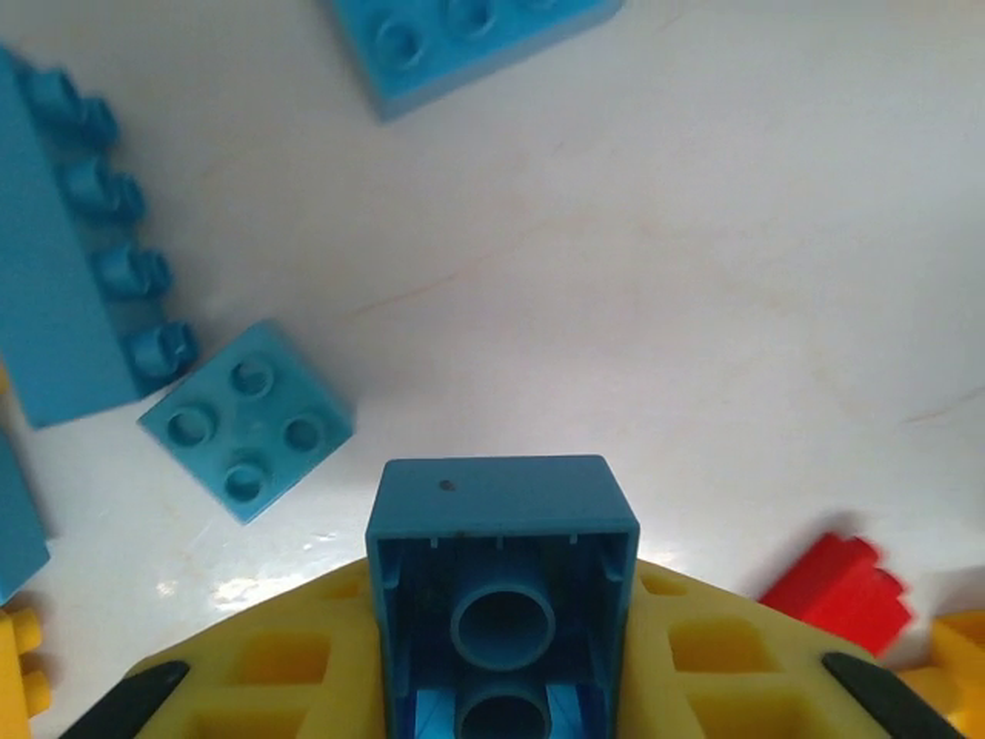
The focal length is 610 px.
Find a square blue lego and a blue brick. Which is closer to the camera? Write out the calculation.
Square blue lego: pixel (504, 558), depth ≈ 7.4 cm
Blue brick: pixel (251, 422), depth ≈ 12.7 cm
Comparison: 7.4 < 12.7
Closer: square blue lego
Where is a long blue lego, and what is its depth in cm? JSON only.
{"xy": [22, 535], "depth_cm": 12.9}
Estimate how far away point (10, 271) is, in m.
0.10
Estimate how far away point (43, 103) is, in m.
0.10
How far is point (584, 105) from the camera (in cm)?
15.2
